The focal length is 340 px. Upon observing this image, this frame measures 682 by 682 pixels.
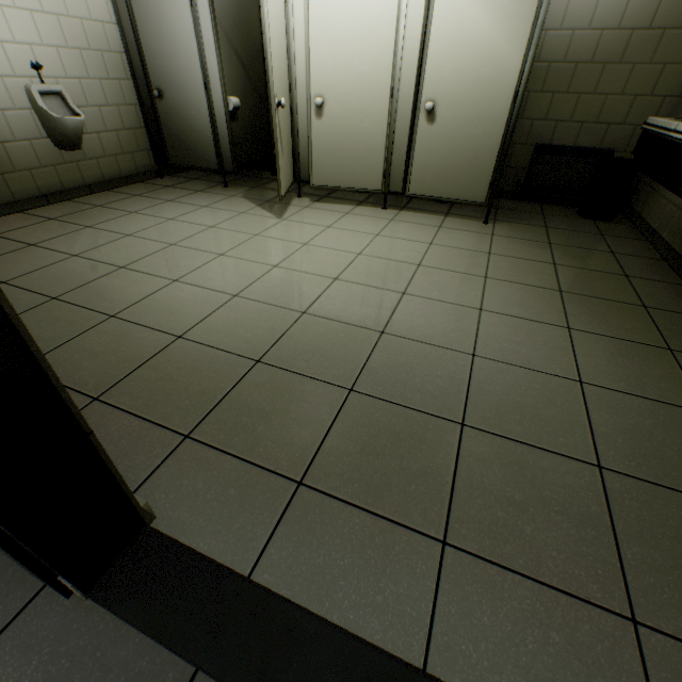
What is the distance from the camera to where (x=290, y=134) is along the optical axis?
370 centimetres

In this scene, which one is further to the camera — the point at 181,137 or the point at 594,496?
the point at 181,137

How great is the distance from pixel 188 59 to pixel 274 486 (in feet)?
15.4

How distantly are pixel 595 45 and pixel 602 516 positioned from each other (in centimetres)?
447

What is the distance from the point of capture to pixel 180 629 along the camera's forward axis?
0.85m

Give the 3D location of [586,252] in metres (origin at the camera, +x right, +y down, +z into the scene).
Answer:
(2.16, -0.78, 3.00)

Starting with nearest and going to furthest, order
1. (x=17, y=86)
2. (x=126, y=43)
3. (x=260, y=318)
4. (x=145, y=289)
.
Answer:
(x=260, y=318), (x=145, y=289), (x=17, y=86), (x=126, y=43)

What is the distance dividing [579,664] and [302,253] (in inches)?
105

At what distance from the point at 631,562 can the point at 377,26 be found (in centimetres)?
397

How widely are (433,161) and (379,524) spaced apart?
3419 millimetres

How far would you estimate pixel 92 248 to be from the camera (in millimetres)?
2783

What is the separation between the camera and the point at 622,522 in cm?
112

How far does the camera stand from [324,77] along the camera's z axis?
3268 millimetres

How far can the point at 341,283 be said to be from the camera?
94.6 inches

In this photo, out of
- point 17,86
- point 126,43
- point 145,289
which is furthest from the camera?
point 126,43

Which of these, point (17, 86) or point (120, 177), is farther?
point (120, 177)

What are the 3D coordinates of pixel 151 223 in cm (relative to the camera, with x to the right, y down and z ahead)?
(-184, -114, 331)

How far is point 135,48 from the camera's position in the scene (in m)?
3.93

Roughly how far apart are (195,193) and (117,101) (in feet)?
4.48

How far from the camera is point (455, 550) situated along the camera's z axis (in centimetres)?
104

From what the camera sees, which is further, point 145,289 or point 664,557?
point 145,289

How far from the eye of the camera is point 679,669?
0.84 metres

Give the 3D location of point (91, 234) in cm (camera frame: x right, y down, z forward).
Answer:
(-222, -94, 303)
